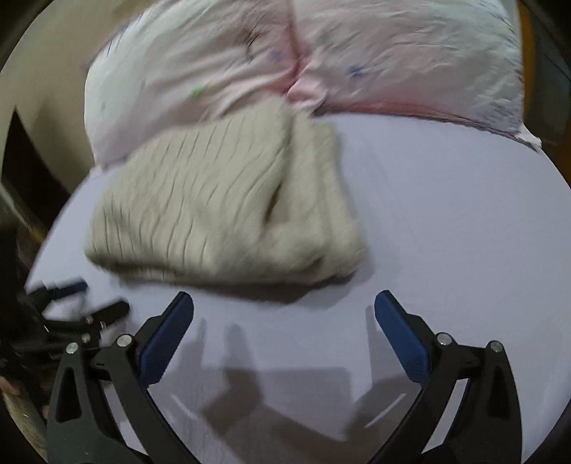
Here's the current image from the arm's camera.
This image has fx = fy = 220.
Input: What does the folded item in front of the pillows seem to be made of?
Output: It seems to be made of soft woven fabric.
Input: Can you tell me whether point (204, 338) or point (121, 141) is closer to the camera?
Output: point (204, 338)
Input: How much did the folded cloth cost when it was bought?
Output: I can't tell from the photo what the folded cloth cost.
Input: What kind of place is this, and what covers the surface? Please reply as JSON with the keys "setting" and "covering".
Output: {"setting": "what looks like a bed", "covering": "a pale sheet"}
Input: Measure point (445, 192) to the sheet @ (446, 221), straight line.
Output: around 0.038 metres
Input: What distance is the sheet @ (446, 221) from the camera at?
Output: around 0.146 metres
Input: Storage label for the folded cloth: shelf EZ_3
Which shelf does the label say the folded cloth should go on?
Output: The label says it should go on shelf EZ_3.
